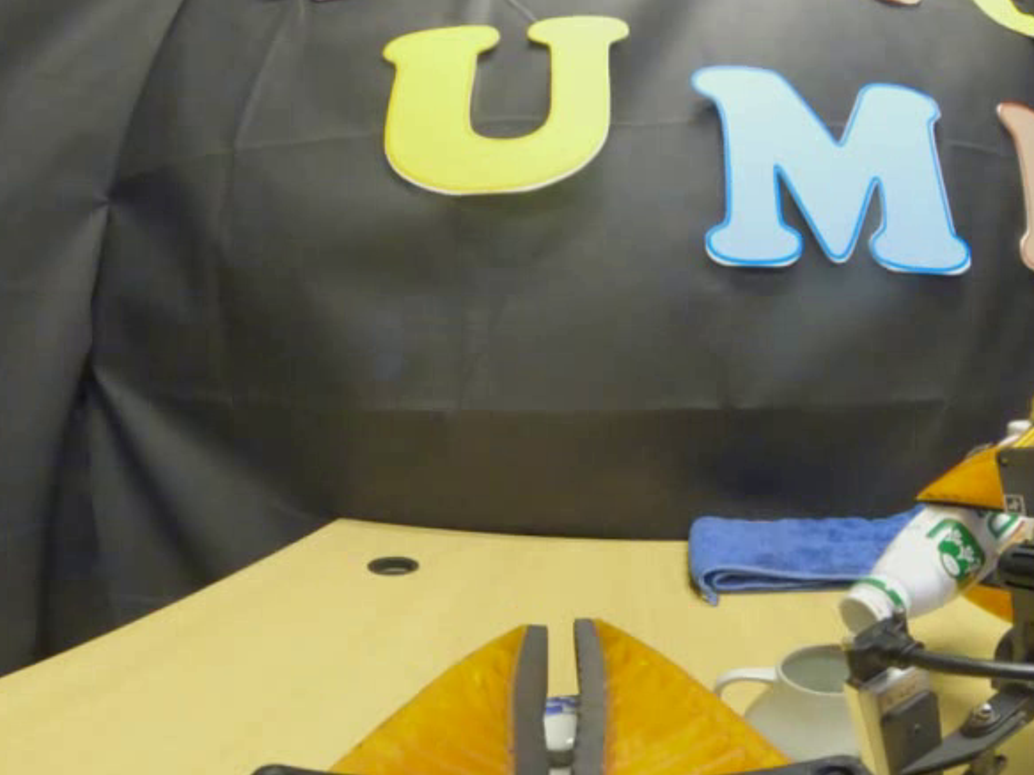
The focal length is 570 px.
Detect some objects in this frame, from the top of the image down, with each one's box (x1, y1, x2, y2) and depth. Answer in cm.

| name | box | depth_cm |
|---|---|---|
| yellow letter U | [383, 16, 630, 195] | 67.3 |
| blue letter M | [692, 66, 968, 275] | 62.2 |
| blue towel | [688, 505, 922, 605] | 56.7 |

